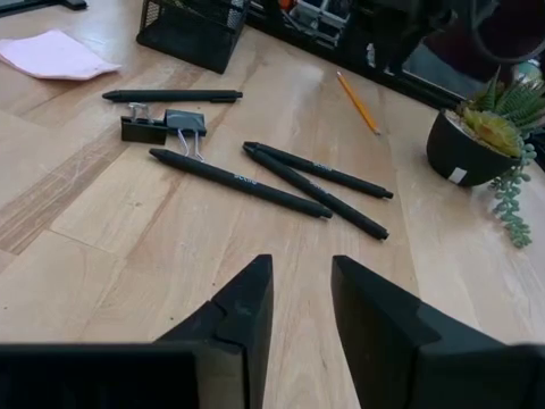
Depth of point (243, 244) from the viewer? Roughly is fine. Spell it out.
twenty-four centimetres
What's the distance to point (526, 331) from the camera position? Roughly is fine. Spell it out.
twenty-eight centimetres
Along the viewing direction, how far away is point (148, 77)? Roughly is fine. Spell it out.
thirty-six centimetres
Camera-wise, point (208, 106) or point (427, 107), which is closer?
point (208, 106)
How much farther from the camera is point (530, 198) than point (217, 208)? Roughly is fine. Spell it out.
twenty-four centimetres
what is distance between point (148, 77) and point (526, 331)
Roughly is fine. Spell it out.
thirty-nine centimetres
